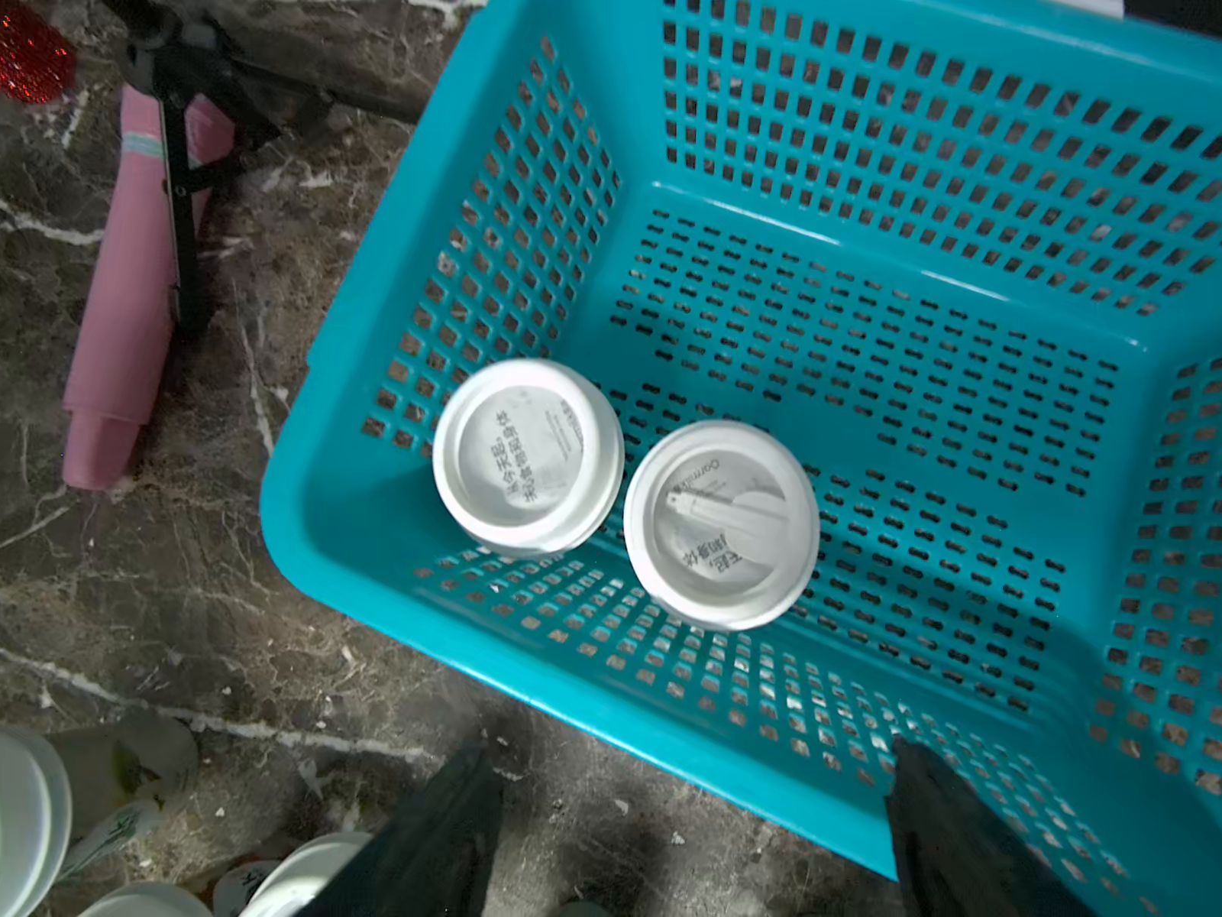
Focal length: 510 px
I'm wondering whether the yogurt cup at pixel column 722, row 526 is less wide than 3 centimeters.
no

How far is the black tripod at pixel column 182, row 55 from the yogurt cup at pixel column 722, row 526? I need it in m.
The estimated distance from the yogurt cup at pixel column 722, row 526 to the black tripod at pixel column 182, row 55 is 0.322 meters.

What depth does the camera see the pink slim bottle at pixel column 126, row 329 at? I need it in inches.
The camera is separated from the pink slim bottle at pixel column 126, row 329 by 10.7 inches.

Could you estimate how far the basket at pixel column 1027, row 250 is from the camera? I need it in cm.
The z-distance from the camera to the basket at pixel column 1027, row 250 is 24.1 centimeters.

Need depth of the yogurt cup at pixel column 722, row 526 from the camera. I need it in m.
The camera sees the yogurt cup at pixel column 722, row 526 at a depth of 0.188 meters.

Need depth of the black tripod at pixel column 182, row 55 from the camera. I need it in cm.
The camera sees the black tripod at pixel column 182, row 55 at a depth of 23.9 centimeters.

